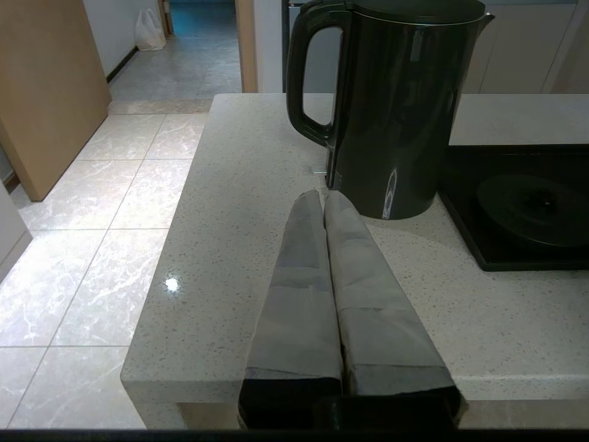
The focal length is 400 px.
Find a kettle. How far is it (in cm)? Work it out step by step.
Location: (395, 111)
Edges: (287, 63), (454, 119)
Apparent span = √((454 − 287)² + (119 − 63)²) = 176 px
Real span ≈ 18.6 cm
Distance from the camera = focal length × real span ÷ apparent span = 400 × 18.6 ÷ 176 = 42.3 cm
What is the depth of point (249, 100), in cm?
75.7
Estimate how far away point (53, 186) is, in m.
2.11
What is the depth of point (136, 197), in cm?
203.2
